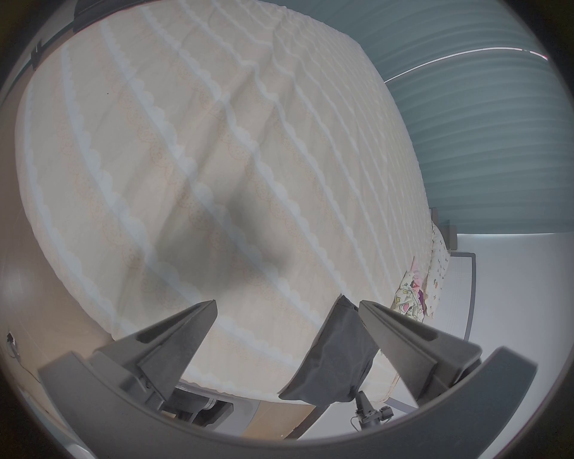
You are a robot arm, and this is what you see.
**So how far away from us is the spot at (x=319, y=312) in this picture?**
About 23 centimeters.

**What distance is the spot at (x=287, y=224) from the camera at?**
About 19 centimeters from the camera.

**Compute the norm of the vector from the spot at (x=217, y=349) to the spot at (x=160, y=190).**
It comes to 17 centimeters.

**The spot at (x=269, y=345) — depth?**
About 17 centimeters.

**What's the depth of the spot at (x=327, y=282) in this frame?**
It's roughly 24 centimeters from the lens.

